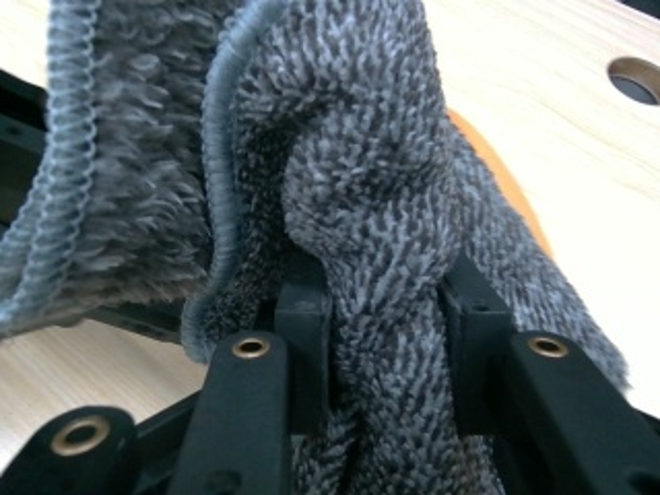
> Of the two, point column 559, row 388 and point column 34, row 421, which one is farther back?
point column 34, row 421
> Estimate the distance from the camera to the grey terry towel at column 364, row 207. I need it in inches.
3 in
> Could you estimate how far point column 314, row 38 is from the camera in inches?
3 in
